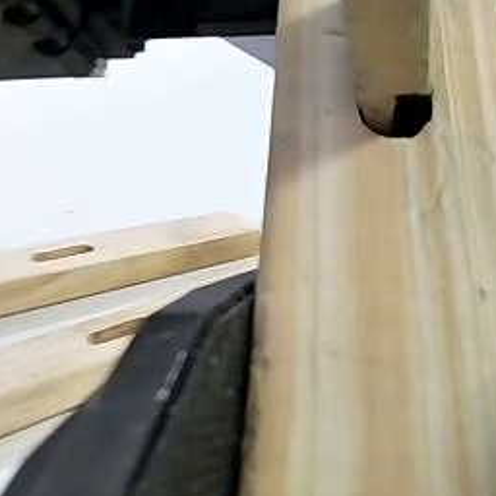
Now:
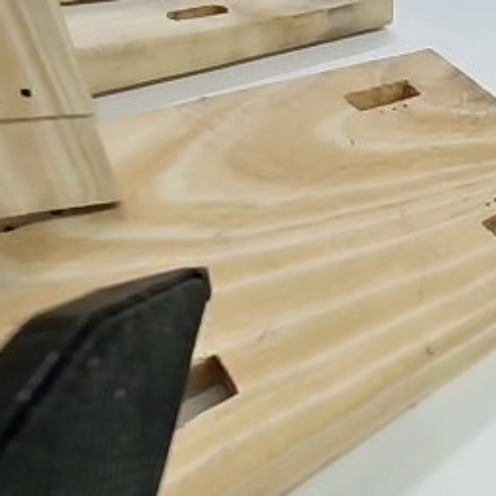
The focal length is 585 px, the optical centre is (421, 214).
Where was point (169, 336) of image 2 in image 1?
on the gripper
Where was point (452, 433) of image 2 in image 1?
out of view
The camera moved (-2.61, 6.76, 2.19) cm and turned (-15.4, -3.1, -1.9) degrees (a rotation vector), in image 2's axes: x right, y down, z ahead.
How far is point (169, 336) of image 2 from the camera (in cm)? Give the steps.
Same point in image 1: it moves with the camera, so can't triangulate
Estimated depth ≈ 8.5 cm
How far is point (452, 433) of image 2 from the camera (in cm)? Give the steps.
Same point in image 1: out of view, so can't triangulate
Estimated depth ≈ 17.7 cm
